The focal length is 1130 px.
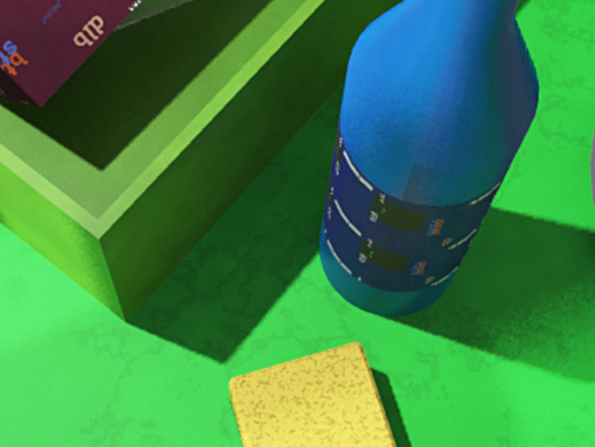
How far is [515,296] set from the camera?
0.603 metres

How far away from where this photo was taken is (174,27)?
0.653 m

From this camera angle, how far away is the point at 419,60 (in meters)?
0.396

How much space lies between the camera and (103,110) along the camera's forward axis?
0.631 m

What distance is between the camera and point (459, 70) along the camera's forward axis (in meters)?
0.391

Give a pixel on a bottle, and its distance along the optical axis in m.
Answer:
(437, 102), 0.402 m

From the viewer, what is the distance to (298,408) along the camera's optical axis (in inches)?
21.25

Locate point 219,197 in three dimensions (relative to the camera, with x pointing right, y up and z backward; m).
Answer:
(-0.040, 0.014, -0.588)

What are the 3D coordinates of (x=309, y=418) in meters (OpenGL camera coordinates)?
(0.006, -0.092, -0.538)

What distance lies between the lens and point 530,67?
1.380 ft

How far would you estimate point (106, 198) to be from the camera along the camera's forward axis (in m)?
0.611
